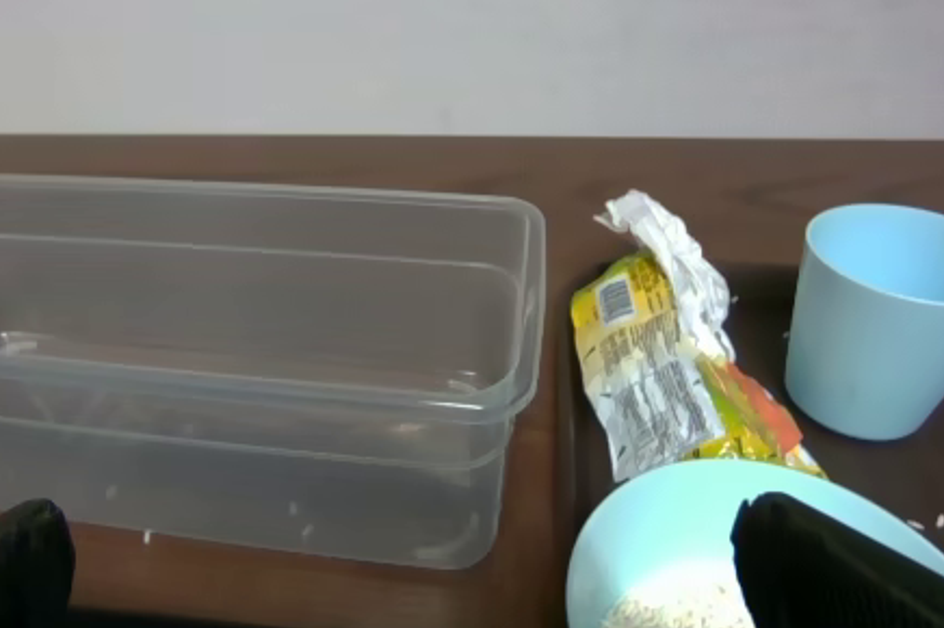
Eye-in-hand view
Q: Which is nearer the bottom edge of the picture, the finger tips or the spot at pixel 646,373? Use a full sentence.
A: The finger tips are nearer the bottom of the picture than the spot at pixel 646,373.
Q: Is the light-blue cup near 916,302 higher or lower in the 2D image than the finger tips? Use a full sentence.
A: The light-blue cup near 916,302 is higher in the 2D image.
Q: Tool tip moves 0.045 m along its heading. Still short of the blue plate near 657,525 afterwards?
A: yes
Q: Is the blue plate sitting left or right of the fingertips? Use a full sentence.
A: In the photo, the blue plate is found to the right of the gripper.
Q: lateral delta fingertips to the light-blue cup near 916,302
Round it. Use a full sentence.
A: Lining my fingers up with the light-blue cup near 916,302 takes a sideways move of 0.19 m to the right.
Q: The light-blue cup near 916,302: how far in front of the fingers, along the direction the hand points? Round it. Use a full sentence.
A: The fingertips would draw even with the light-blue cup near 916,302 after a forward move of 0.15 m.
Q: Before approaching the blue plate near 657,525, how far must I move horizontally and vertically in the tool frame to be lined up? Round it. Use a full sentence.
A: The alignment correction needed for the blue plate near 657,525 in gripper coordinates is 0.09 m to the right and 0.11 m down.
